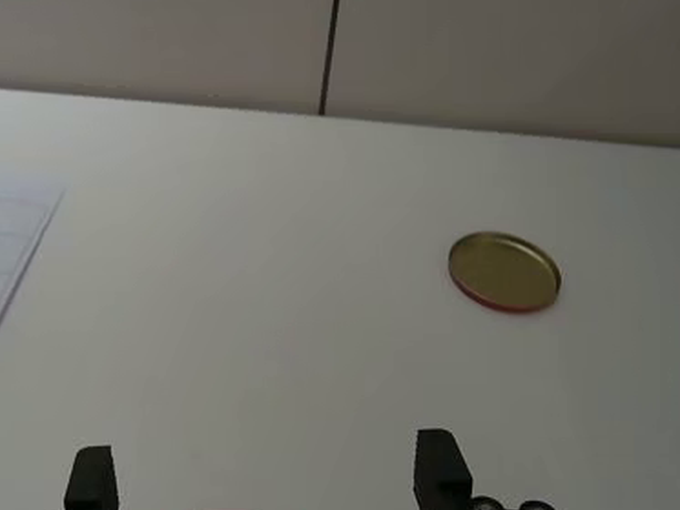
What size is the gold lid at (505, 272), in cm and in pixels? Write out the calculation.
Physical size ≈ 6.2 cm
Opposite edges: (449, 254), (558, 290)
Size in pixels = √((558 - 449)² + (290 - 254)²) = 115 px
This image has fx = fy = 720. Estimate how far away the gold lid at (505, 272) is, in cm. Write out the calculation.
Distance = focal length × physical size / size in pixels = 720 × 6.2 / 115 = 38.8 cm
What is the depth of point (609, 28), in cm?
44.8
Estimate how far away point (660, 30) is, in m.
0.446
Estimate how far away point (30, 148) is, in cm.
46.7
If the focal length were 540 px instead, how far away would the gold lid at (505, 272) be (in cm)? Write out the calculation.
Distance = focal length × physical size / size in pixels = 540 × 6.2 / 115 = 29.1 cm
